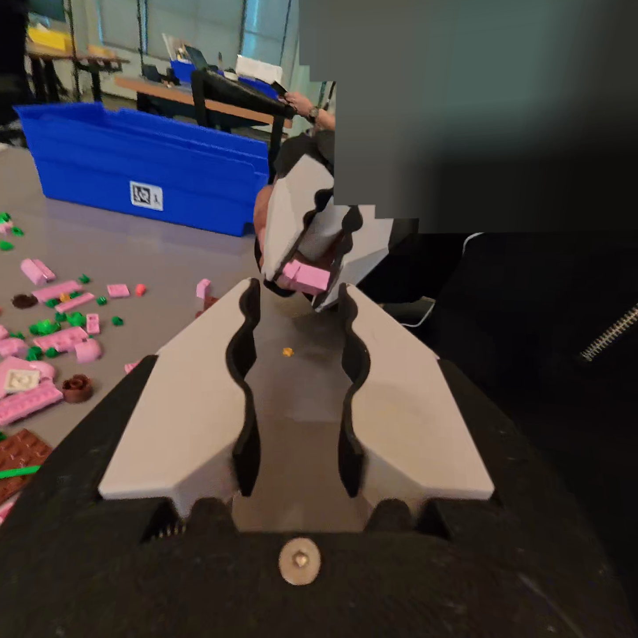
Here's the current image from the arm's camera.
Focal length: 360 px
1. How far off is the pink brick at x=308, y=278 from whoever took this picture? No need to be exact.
The camera is separated from the pink brick at x=308, y=278 by 15 centimeters.
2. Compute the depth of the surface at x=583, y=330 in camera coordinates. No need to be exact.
The distance between the lens and the surface at x=583, y=330 is 20 centimeters.
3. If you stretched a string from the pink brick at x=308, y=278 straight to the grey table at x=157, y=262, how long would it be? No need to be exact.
As the crow flies, the pink brick at x=308, y=278 to the grey table at x=157, y=262 is 30 centimeters.
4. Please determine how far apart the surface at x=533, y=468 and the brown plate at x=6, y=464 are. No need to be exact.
The brown plate at x=6, y=464 lies at a distance from the surface at x=533, y=468 of about 23 centimeters.
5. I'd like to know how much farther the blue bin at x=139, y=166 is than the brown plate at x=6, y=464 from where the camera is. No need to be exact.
The distance from the camera to the blue bin at x=139, y=166 exceeds that to the brown plate at x=6, y=464 by 26 centimeters.
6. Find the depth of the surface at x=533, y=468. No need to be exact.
Relative to the camera, the surface at x=533, y=468 sits at a depth of 7 centimeters.
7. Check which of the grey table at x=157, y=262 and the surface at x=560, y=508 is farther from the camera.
Between the grey table at x=157, y=262 and the surface at x=560, y=508, the one lying at greater depth is the grey table at x=157, y=262.
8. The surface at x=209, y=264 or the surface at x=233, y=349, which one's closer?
In the comparison between the surface at x=233, y=349 and the surface at x=209, y=264, the closer to the camera is the surface at x=233, y=349.
